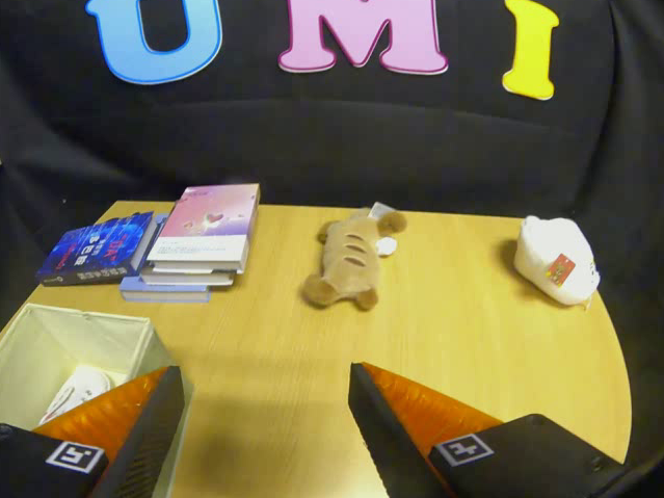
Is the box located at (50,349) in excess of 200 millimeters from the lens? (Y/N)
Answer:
Y
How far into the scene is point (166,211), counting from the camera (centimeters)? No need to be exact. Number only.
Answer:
75
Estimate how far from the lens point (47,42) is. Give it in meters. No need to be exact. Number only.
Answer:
0.45
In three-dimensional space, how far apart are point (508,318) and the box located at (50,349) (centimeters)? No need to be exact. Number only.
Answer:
70
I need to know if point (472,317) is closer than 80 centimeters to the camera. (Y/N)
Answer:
Y
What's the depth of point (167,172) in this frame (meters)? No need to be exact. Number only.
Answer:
0.78
